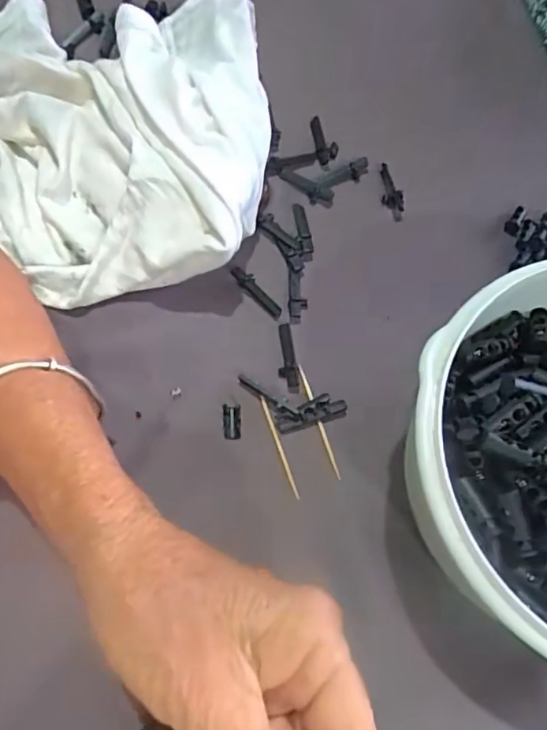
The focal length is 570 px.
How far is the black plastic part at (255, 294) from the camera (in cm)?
30.9
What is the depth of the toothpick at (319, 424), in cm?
28.6
